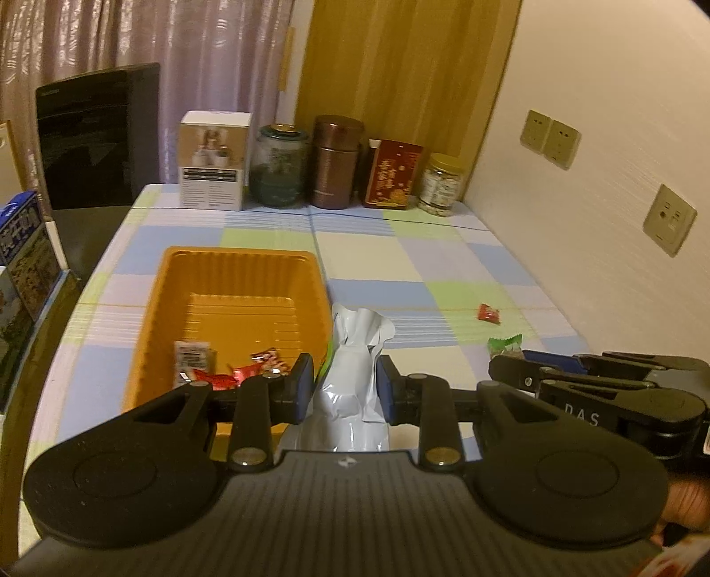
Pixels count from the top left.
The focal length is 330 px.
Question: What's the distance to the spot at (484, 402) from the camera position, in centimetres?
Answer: 8.5 centimetres

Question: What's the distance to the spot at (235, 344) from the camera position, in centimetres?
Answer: 39.4 centimetres

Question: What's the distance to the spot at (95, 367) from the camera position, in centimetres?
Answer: 30.7 centimetres

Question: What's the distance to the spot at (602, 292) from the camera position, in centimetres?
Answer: 48.1 centimetres

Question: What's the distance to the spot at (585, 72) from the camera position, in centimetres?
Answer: 43.9 centimetres

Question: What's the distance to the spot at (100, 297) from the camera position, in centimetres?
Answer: 39.2 centimetres

